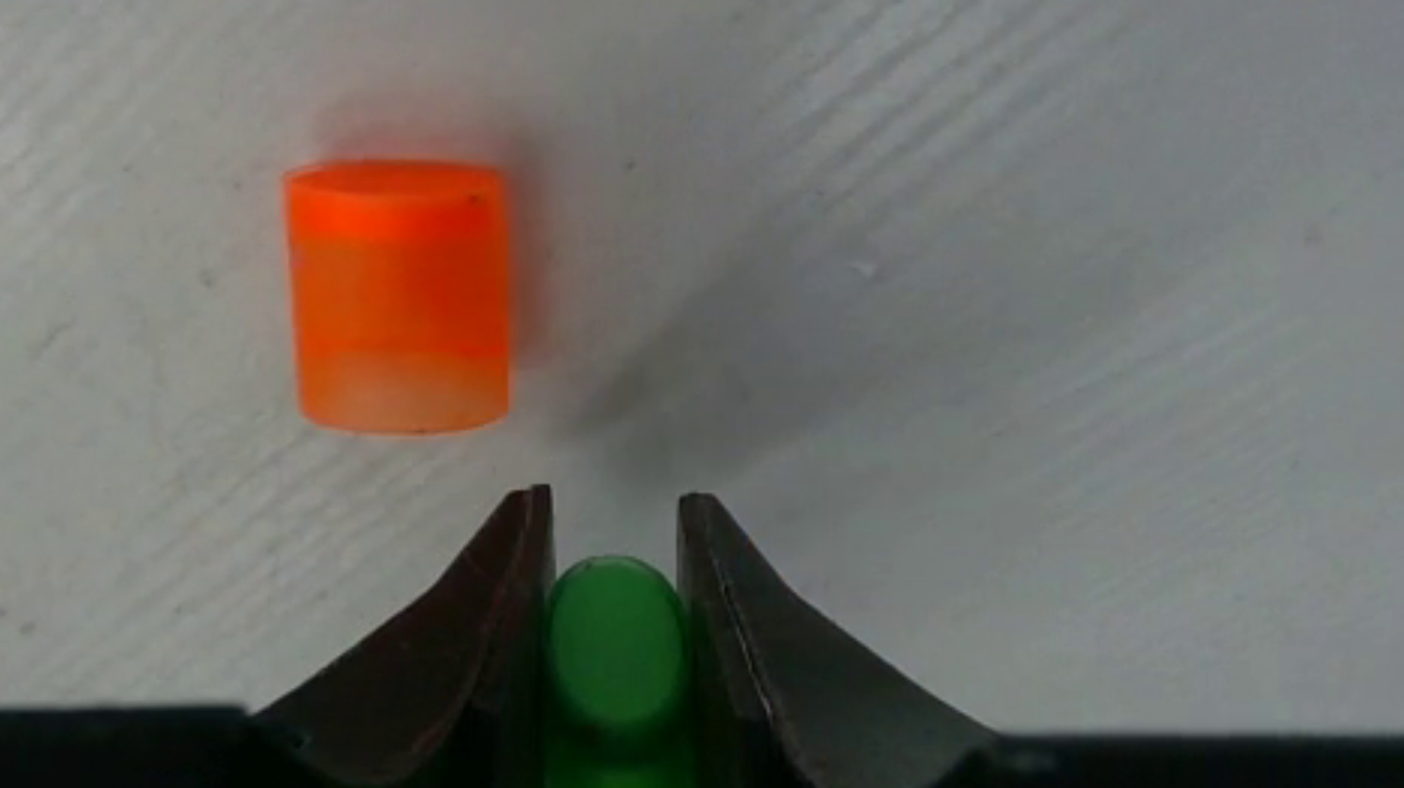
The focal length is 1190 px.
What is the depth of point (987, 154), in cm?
14.5
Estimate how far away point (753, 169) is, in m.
0.146
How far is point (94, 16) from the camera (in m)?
0.139
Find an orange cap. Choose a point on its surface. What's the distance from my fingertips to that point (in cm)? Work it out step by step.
Where the fingertips would meet: at (617, 477), depth: about 14.9 cm
Orange cap: at (401, 242), depth: about 13.5 cm
Ahead = object depth - fingertip depth = 13.5 - 14.9 = -1.4 cm
Right of the fingertips: about -2.5 cm
Down from the fingertips: about -2.8 cm
Distance = sqrt(ahead^2 + right^2 + down^2) = sqrt((-1.4)^2 + (-2.5)^2 + (-2.8)^2) = 4.0 cm
